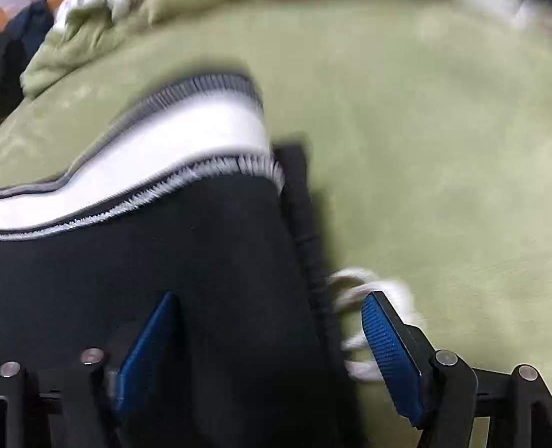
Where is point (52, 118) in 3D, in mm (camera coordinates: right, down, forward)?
(-427, -199, 452)

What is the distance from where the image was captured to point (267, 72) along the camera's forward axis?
0.978ft

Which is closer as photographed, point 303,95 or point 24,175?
point 303,95

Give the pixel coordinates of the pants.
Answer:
(144, 254)

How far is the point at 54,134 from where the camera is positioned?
0.395 meters

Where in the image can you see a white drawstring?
[364,289]

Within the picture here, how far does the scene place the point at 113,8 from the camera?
1.668 ft

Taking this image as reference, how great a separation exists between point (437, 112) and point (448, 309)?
155mm

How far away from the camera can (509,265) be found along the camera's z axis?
0.128 m

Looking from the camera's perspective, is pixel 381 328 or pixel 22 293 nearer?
pixel 381 328

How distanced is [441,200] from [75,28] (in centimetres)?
83.8

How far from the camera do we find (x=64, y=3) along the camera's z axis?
2.074 feet

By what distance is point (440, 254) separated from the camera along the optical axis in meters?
0.145

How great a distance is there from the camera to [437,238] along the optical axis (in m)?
0.151

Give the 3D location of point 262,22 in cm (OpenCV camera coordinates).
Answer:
(-1.9, -30.7, 39.9)

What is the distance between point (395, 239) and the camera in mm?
159

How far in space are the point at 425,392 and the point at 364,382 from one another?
63 mm

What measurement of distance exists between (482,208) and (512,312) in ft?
0.211

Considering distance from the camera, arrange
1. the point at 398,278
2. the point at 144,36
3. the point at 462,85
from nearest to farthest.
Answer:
the point at 398,278 → the point at 462,85 → the point at 144,36
